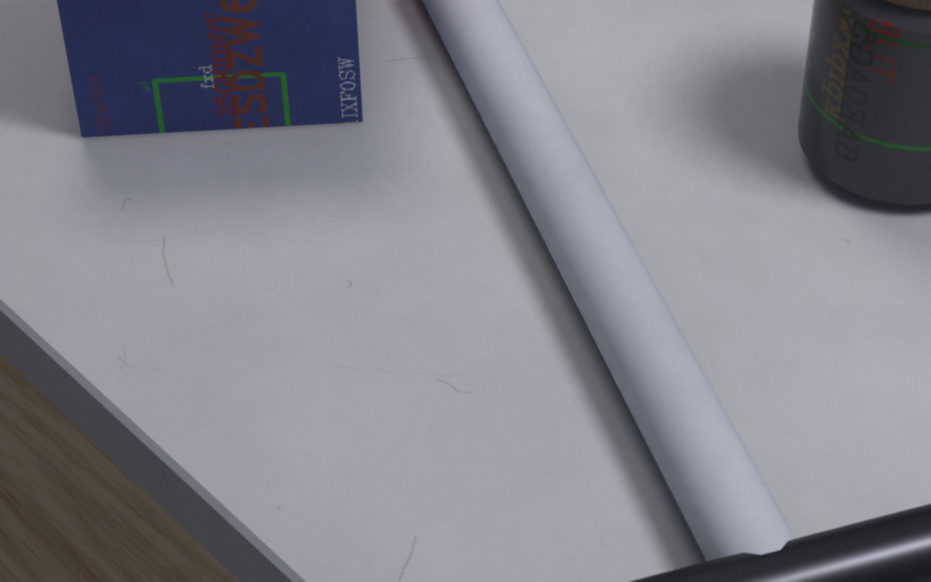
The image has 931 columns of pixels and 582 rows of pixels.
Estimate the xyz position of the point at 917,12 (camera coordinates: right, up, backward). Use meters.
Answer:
(0.140, 0.087, -0.642)

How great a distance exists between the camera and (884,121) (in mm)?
669

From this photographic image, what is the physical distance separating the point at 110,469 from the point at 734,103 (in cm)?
106.5

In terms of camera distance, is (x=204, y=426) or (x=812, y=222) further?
(x=812, y=222)

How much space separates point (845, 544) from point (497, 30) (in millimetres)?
252

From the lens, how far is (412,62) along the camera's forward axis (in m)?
0.758

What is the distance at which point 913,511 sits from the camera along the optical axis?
56.9 cm

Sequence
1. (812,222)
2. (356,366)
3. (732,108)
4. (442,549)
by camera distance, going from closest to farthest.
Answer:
(442,549) → (356,366) → (812,222) → (732,108)

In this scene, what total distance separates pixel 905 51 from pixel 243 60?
22.3 cm

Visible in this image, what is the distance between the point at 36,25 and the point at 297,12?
0.132 meters

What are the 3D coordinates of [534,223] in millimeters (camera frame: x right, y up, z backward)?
(23, 23, -693)

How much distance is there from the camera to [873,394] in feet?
2.081

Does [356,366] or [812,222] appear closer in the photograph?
[356,366]

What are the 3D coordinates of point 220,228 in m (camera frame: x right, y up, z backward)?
(-0.082, 0.021, -0.693)

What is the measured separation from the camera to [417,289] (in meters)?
0.671

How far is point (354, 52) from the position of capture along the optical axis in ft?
2.333

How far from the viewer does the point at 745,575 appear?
55.0 centimetres

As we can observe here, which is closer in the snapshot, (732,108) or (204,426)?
(204,426)

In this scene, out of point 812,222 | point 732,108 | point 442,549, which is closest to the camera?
point 442,549

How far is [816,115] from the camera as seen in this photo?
0.691 m

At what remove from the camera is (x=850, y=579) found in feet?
1.814

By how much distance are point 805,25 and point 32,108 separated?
0.939 ft
